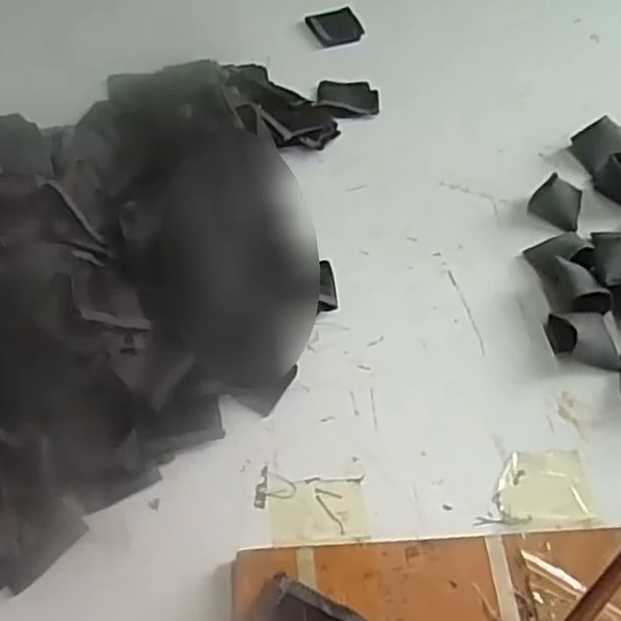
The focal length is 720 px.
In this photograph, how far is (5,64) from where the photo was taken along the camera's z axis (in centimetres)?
73.1

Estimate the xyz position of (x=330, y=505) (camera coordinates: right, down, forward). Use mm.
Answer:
(11, 112, 413)

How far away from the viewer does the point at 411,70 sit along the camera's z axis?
670mm

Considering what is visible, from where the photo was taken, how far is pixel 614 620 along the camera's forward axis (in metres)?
0.362

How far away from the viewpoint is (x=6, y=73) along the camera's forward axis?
72.1cm

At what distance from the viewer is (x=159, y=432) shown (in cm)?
42.9

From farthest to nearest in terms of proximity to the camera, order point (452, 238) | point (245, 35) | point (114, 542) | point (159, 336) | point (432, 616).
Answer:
point (245, 35)
point (452, 238)
point (159, 336)
point (114, 542)
point (432, 616)

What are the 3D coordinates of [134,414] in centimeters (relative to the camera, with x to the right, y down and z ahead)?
(-10.4, 6.2, 42.4)

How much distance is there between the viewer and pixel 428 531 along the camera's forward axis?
0.402 m

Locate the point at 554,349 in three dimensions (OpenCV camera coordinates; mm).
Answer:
(161, 26, 476)

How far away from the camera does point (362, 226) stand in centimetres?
55.3

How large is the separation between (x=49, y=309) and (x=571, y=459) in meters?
0.320

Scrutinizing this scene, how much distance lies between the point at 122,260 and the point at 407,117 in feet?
0.970

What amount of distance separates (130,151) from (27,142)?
71 millimetres

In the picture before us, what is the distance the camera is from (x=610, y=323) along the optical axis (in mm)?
494

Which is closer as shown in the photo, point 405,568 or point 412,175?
point 405,568

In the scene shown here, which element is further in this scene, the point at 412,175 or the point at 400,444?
the point at 412,175

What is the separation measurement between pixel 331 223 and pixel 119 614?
1.015 feet

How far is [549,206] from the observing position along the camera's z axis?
1.804 feet

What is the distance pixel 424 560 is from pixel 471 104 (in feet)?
1.363

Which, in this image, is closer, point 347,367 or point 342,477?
point 342,477

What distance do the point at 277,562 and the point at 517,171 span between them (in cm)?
37.5

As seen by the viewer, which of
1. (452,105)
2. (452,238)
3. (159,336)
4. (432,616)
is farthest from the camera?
(452,105)
